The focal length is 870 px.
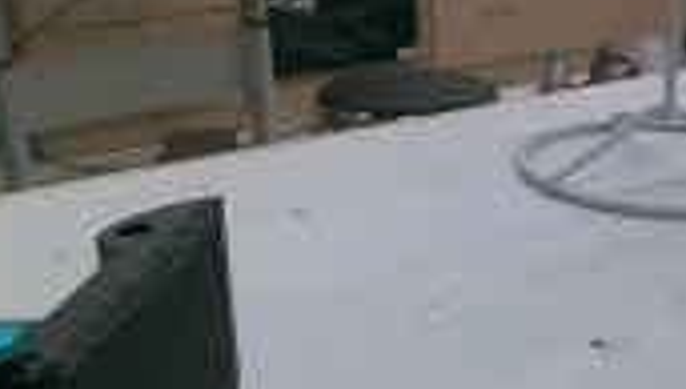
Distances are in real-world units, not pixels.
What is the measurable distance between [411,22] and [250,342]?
97.40 inches

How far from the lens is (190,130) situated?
256.7 cm

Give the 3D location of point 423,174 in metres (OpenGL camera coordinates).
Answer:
(0.039, 0.009, -0.416)

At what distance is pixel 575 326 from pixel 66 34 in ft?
7.633

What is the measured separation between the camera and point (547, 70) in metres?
2.937

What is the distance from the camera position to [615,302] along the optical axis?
11.15 inches

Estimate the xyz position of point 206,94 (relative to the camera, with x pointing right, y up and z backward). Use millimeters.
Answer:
(-304, 230, -2086)

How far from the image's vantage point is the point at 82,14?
2404 mm

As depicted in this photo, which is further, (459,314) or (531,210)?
(531,210)

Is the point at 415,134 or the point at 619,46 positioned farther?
the point at 619,46

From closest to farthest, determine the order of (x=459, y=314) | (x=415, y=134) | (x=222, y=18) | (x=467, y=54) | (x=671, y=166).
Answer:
1. (x=459, y=314)
2. (x=671, y=166)
3. (x=415, y=134)
4. (x=222, y=18)
5. (x=467, y=54)

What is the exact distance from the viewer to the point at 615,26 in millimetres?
3057

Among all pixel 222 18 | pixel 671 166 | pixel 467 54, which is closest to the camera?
pixel 671 166

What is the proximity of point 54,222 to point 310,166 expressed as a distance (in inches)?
4.70

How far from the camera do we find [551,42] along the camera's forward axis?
2942 millimetres

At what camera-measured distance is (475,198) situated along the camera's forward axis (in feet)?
1.252

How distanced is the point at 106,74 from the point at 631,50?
181.0 cm

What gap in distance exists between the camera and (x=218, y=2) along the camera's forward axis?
250.2cm

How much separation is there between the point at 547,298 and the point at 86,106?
1.730 metres

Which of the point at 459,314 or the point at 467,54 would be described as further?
the point at 467,54

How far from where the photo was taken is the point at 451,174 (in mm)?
414

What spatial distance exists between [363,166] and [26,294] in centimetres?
17.1

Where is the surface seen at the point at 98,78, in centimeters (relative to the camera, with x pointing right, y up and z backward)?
(-49.4, 23.9, -190.0)
